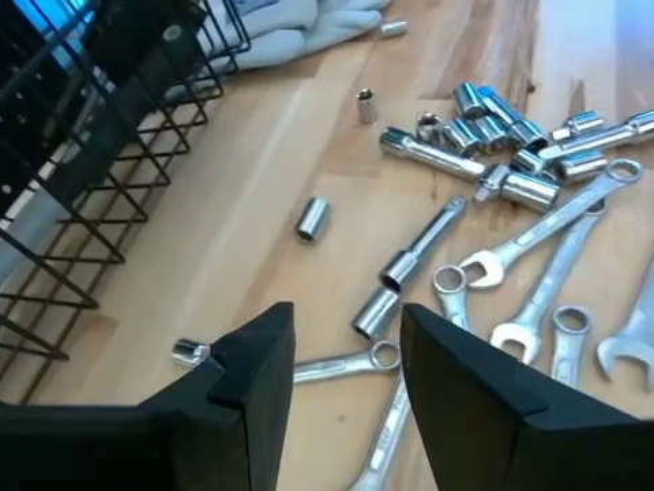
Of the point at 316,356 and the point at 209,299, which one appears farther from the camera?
the point at 209,299

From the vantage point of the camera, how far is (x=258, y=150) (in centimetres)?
34.1

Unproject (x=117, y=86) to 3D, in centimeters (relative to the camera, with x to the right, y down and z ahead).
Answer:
(-14.4, -11.0, 29.4)

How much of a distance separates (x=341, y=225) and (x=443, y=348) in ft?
0.67

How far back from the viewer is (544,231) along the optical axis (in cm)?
24.3

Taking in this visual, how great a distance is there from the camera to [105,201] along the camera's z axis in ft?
1.13

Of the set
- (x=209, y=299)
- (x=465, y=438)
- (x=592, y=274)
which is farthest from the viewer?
(x=209, y=299)

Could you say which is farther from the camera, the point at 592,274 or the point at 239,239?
the point at 239,239

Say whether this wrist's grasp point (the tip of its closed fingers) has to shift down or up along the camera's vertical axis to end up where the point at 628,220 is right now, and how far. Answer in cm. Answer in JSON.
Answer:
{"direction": "up", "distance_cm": 3.4}

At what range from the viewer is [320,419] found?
0.21m

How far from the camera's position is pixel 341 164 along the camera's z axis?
0.31 meters

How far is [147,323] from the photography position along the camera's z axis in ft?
0.88

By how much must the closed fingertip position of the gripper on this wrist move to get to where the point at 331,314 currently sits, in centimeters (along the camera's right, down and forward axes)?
(0.0, 1.8, 13.6)

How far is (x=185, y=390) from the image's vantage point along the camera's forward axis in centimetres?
6.3

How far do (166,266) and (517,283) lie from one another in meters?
0.21

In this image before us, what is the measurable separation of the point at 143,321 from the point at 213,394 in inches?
9.10

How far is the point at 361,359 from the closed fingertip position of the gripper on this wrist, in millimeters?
121

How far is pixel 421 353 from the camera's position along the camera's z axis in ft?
0.29

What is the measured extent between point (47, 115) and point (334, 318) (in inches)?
11.81

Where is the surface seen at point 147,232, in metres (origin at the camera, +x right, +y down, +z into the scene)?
(-0.132, -0.009, 0.314)

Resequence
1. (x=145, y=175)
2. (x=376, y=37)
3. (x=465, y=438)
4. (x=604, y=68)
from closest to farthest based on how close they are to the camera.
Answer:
(x=465, y=438) < (x=604, y=68) < (x=145, y=175) < (x=376, y=37)

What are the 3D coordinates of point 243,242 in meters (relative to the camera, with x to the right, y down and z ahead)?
(-0.056, -0.002, 0.290)

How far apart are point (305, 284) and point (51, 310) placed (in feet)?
0.59

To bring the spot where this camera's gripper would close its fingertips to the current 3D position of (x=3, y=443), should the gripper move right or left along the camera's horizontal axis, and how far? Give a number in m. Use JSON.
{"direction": "left", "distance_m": 0.028}

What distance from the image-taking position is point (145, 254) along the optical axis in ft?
0.99

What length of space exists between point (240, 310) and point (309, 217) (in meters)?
0.07

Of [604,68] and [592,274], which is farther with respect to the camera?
[604,68]
